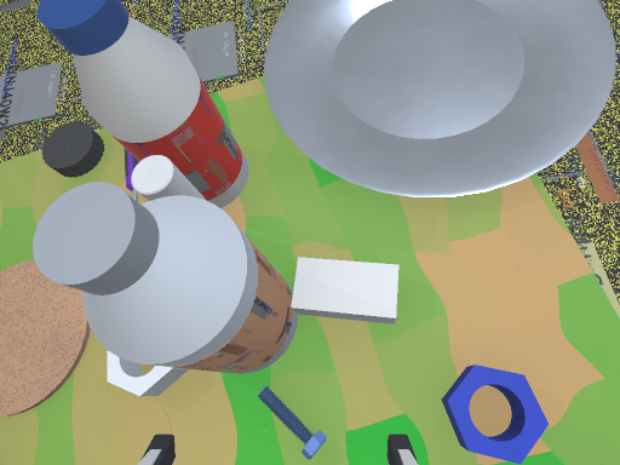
> Looking at this photo, would you say the block at <345, 290> is nearer to the camera than the coaster at <36, 337>?
yes
> Compare the bolt at <293, 423> with the cap at <73, 149>: which one is closer to the camera? Answer in a sentence.
The bolt is closer to the camera.
> Between the surface at <76, 96> and the plate at <438, 87>, which is at greater depth? Answer in a sentence.
The surface at <76, 96> sits farther back.
